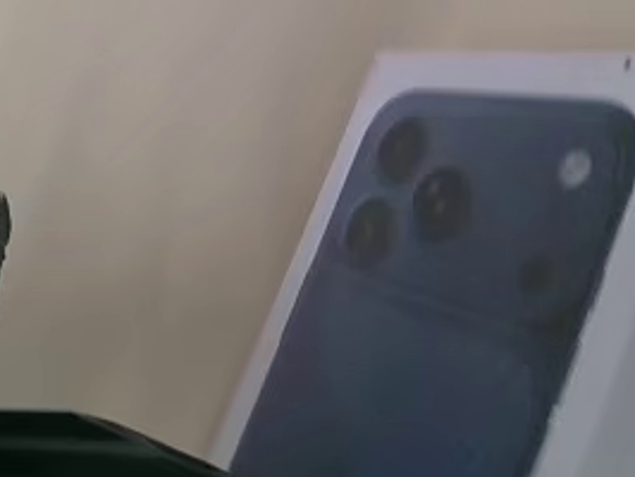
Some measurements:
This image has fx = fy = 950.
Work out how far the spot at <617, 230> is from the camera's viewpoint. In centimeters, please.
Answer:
It's roughly 15.7 cm from the lens.
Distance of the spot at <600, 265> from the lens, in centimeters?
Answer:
It's 15.7 cm away.
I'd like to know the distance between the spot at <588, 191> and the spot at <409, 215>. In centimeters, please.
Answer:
4.0 cm
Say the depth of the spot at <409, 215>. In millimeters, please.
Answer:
Somewhere near 192 mm.
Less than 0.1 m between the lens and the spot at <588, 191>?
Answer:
No
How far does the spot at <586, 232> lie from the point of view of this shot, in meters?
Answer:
It's roughly 0.161 m from the lens.
